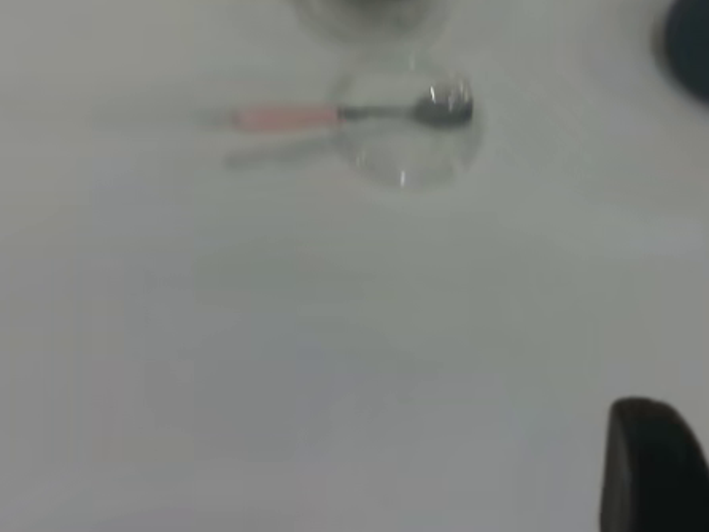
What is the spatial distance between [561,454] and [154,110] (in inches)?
11.24

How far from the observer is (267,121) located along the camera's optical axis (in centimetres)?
54.6

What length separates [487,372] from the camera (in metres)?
0.504

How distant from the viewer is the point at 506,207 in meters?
0.541

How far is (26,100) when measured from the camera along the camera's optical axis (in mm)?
535

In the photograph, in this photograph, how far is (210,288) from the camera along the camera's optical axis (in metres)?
0.506

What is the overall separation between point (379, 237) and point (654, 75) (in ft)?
0.675

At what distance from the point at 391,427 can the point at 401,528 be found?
0.048 m

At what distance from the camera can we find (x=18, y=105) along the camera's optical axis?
534 millimetres

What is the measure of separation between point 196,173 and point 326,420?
151mm

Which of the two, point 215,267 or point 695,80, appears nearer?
point 215,267

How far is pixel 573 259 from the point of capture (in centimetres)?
53.3

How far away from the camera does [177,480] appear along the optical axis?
47.0 centimetres

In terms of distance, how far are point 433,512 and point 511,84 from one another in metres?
0.253

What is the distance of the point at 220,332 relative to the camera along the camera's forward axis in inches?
19.60

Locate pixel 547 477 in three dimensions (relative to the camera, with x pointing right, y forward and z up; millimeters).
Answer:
(97, 488, -106)

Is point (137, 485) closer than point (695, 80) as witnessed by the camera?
Yes

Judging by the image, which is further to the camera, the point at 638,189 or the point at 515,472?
the point at 638,189

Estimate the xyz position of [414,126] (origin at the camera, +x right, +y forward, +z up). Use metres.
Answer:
(0.034, 0.553, 0.080)

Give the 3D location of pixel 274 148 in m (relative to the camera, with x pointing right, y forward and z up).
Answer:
(-0.044, 0.540, 0.065)

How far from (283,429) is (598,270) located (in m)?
0.193
